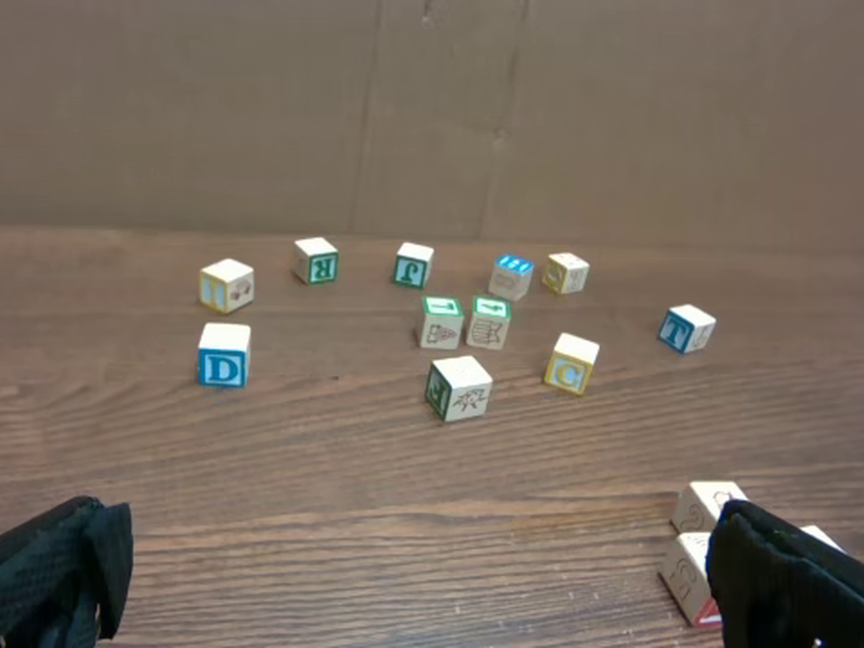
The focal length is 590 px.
Input: Please report the distance between the lens and the cube at (225, 278). Use cm. No need to be exact.
Output: 45 cm
Input: Does the TCP fall short of the block at (458, 393) after 11 cm along its heading? (Y/N)
Output: Y
Input: Relative to the gripper, how far over to the left or right is the cube at (225, 278) in cm? No need to be exact.
Output: Left by 13 cm
Input: Left/right offset of the block at (458, 393) with respect to the end effector in cm? No need to be exact.
Output: Right by 4 cm
